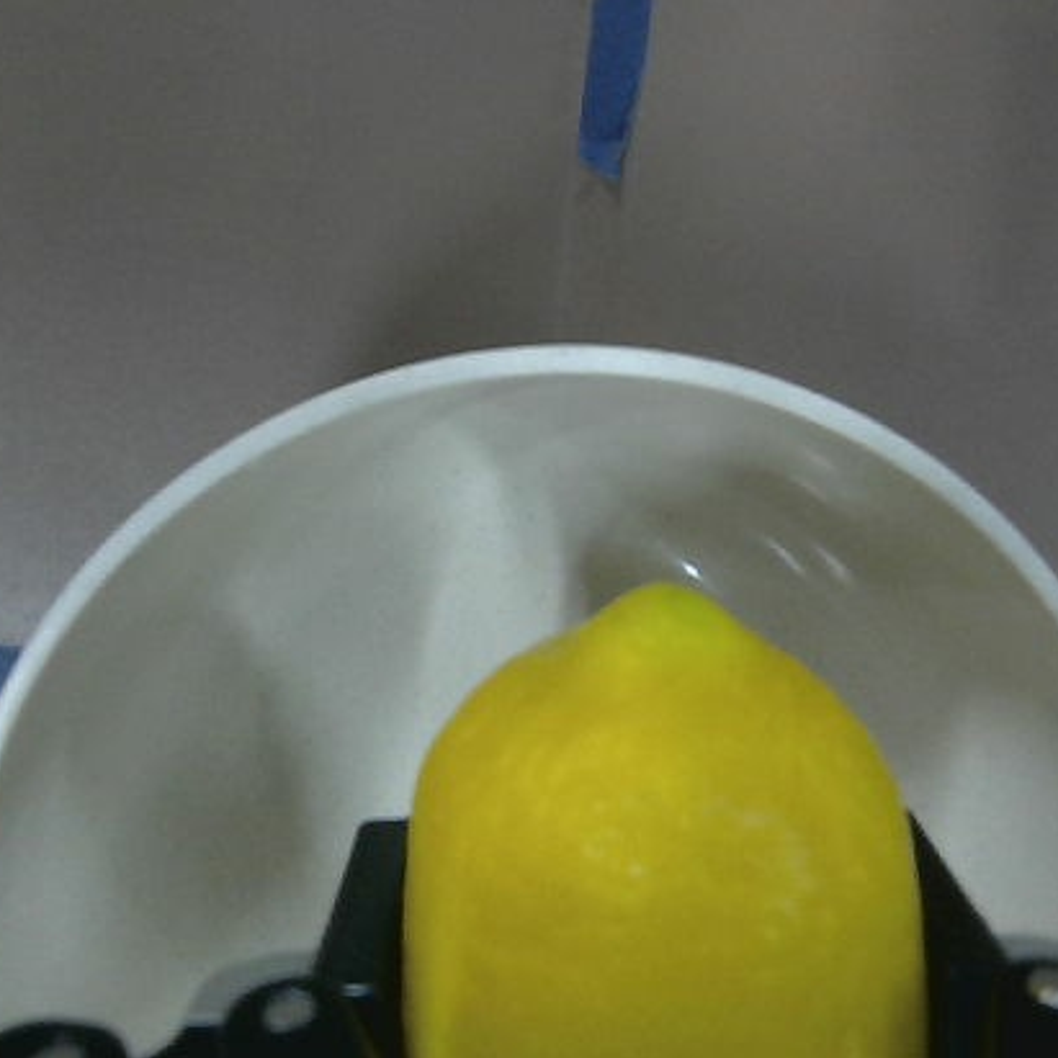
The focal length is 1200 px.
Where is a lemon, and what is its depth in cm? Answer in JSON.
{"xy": [660, 863], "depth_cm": 12.3}
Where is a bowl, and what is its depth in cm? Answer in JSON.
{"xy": [238, 683], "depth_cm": 18.8}
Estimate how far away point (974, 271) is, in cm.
20.7
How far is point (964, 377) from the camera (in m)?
0.21
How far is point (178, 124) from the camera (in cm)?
19.8
